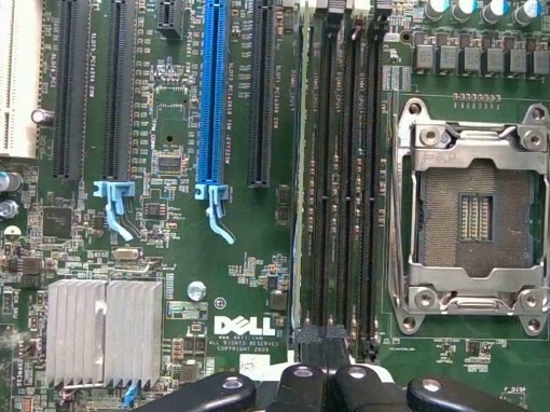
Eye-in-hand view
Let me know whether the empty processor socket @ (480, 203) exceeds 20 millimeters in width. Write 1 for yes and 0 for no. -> 1
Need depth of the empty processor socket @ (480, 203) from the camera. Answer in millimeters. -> 188 millimeters
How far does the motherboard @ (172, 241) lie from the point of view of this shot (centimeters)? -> 18.7 centimeters
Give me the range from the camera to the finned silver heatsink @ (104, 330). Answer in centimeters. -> 17.7 centimeters
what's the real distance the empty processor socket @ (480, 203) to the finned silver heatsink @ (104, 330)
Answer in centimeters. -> 17.1 centimeters
